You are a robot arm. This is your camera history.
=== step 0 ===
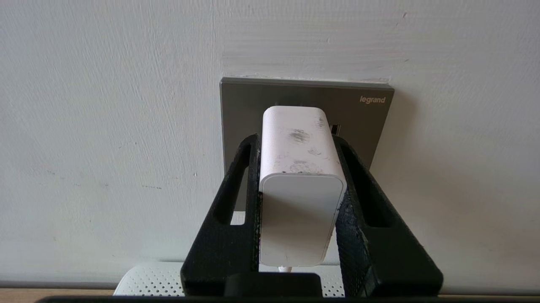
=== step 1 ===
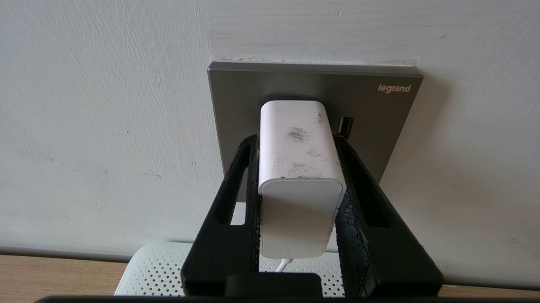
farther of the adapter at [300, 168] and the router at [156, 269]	The router
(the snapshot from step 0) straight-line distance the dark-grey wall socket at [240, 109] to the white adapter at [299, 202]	2.3 inches
